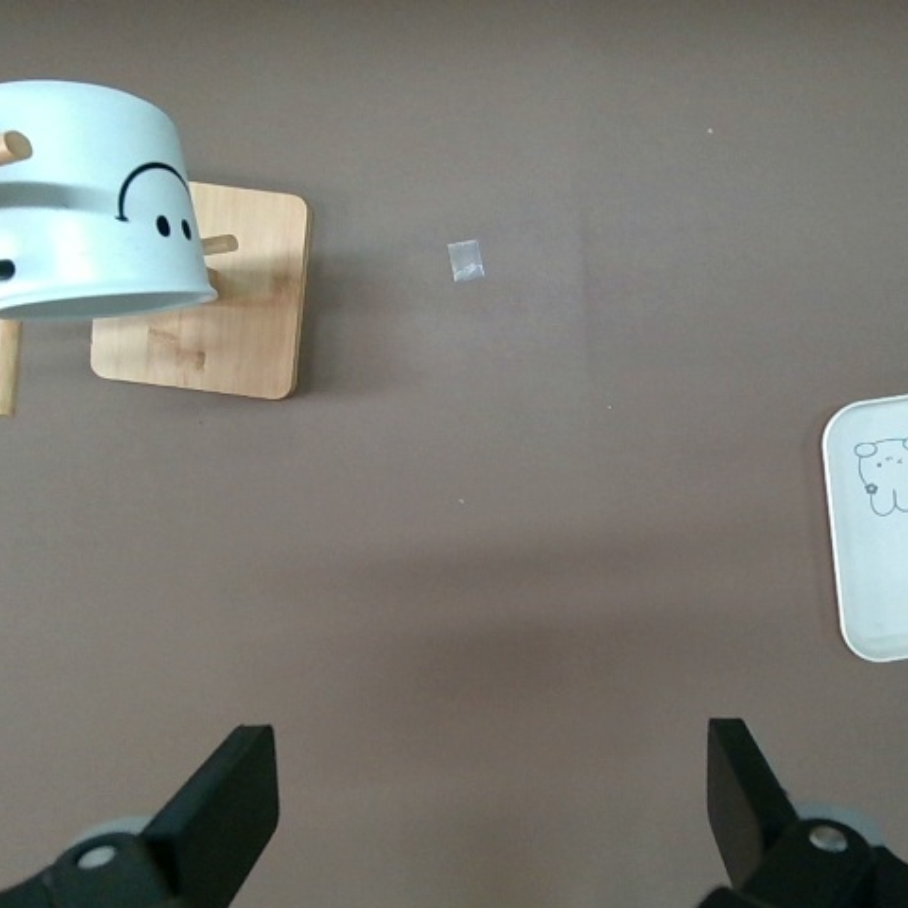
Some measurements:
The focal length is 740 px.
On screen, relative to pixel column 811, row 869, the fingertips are higher.
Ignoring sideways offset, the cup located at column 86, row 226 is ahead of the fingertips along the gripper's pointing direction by 14.8 centimetres.
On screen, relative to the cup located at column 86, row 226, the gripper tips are lower.
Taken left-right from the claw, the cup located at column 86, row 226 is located 17.8 centimetres to the left.
